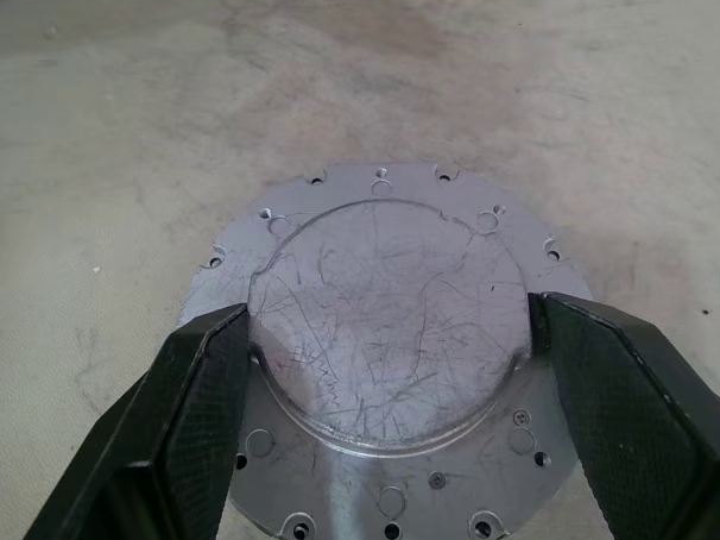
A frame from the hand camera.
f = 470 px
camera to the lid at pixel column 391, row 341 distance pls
About 3.8 in.
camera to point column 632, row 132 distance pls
About 6.8 in.
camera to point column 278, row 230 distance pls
About 4.5 in.
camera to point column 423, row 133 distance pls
About 7.0 in.
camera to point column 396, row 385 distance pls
About 3.7 in.
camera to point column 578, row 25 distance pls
About 7.9 in.
